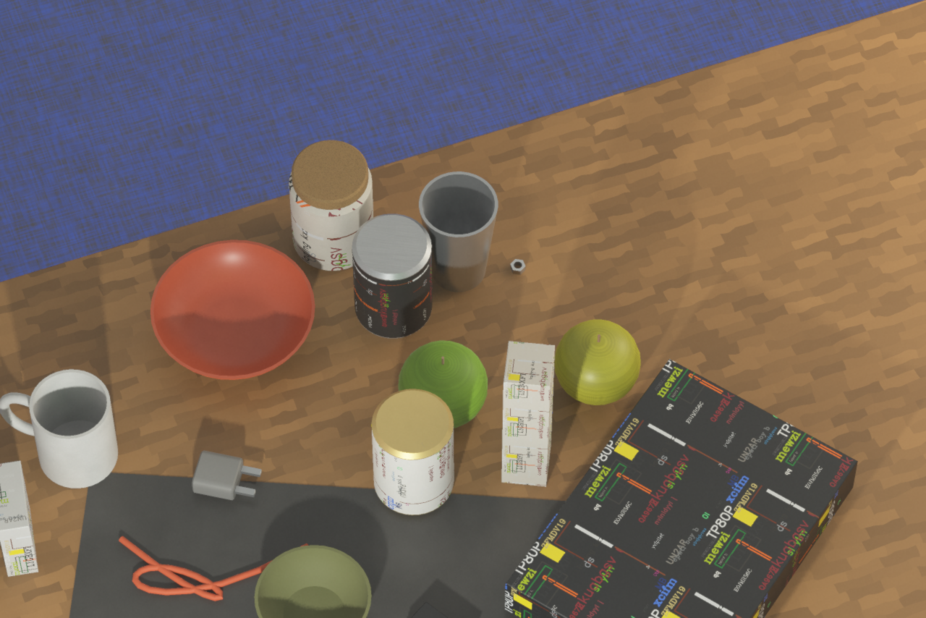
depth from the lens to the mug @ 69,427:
3.4 m
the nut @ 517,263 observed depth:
3.5 m
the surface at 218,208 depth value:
4.4 m
